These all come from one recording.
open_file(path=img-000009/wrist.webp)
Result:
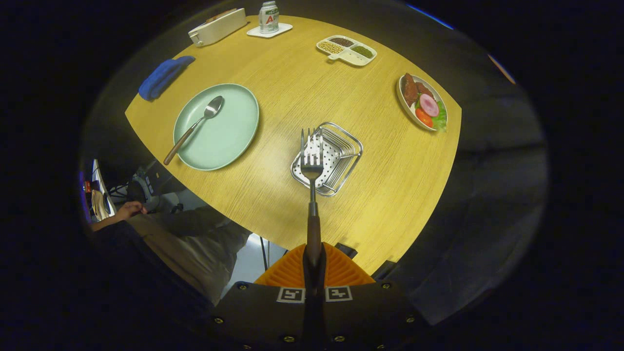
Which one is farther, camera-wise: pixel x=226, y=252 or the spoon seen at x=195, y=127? pixel x=226, y=252
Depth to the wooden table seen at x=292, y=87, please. 286 mm
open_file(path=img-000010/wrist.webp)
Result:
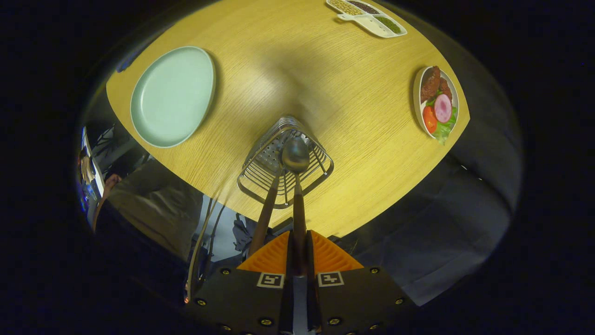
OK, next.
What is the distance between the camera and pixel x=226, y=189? 291 mm
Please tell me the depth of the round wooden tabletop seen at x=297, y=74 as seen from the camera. 176 mm
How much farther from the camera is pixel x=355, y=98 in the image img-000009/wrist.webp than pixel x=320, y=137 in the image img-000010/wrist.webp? 63 mm
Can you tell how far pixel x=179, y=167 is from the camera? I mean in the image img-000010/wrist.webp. 243 mm
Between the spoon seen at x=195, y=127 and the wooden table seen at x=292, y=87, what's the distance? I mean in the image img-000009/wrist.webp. 232 mm
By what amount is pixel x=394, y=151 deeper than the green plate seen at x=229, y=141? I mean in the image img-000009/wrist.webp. 56 mm
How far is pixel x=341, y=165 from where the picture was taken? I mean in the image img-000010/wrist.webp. 283 mm
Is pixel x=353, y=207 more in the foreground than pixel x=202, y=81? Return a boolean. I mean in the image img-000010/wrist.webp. false
